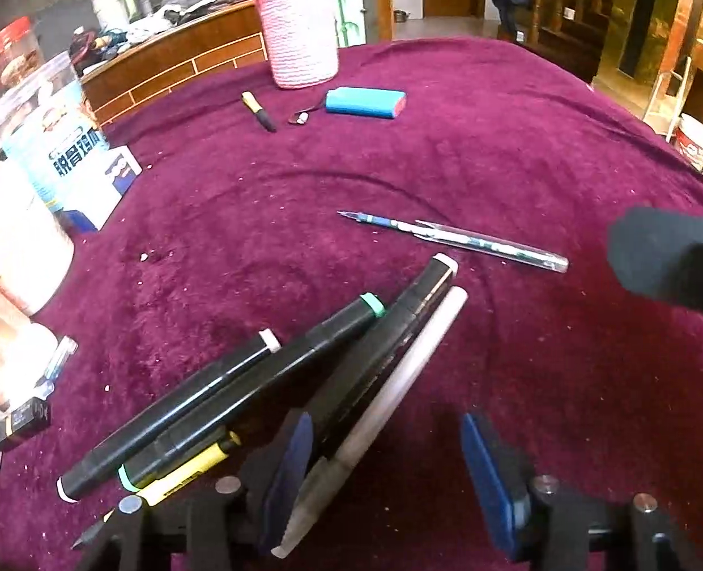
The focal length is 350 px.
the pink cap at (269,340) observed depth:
150 mm
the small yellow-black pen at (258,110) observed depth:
313 mm
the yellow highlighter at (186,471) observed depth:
117 mm
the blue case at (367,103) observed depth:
280 mm
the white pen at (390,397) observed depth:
134 mm
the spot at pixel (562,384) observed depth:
132 mm
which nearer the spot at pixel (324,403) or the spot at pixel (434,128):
The spot at pixel (324,403)
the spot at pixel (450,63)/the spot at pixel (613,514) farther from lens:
The spot at pixel (450,63)
